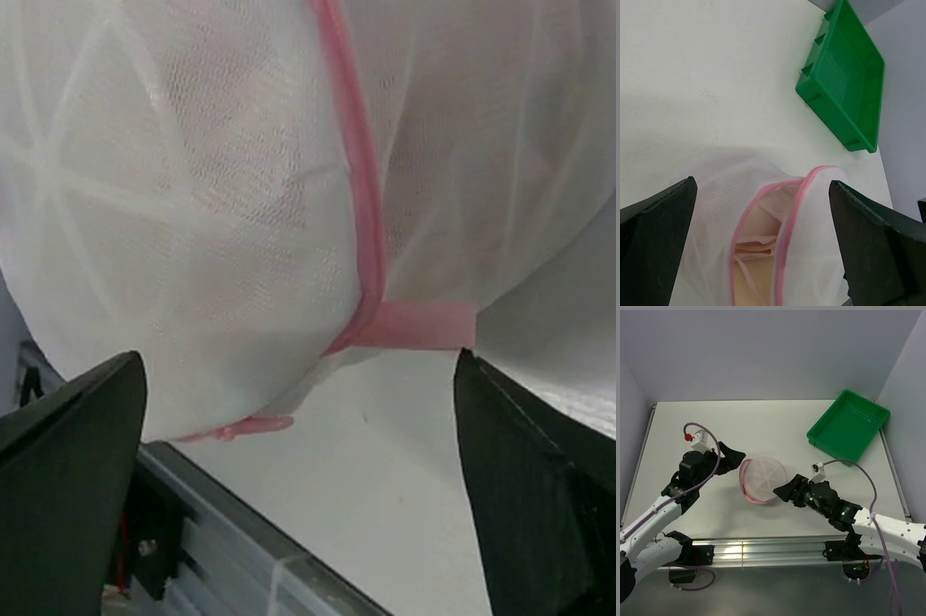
Query: By how much should the gripper move forward to bring its tips level with the bag @ [239, 119], in inches?
Result: 0.8 inches
Query: Determine whether the metal rail @ [273, 602] is within 23 inches of the end-effector fingertips.
Result: yes
Query: Which direction and how far sideways to align the fingertips with the bag @ [239, 119], in inches?
Result: left: 0.4 inches
